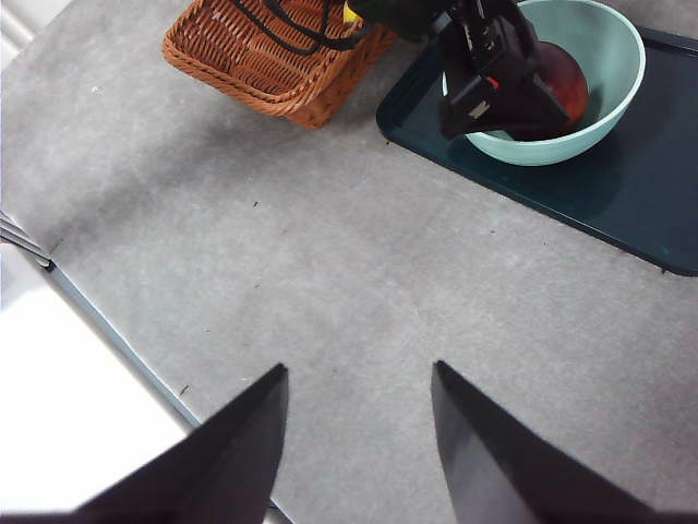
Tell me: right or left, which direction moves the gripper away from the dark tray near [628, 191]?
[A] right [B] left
[B]
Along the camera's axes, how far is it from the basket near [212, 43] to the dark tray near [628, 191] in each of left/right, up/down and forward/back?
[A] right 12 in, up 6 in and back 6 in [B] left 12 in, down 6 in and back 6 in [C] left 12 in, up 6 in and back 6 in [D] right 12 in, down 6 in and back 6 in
[D]
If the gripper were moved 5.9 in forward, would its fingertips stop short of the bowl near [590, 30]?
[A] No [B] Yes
[B]
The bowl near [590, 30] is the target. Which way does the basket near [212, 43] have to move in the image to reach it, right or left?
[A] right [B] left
[A]
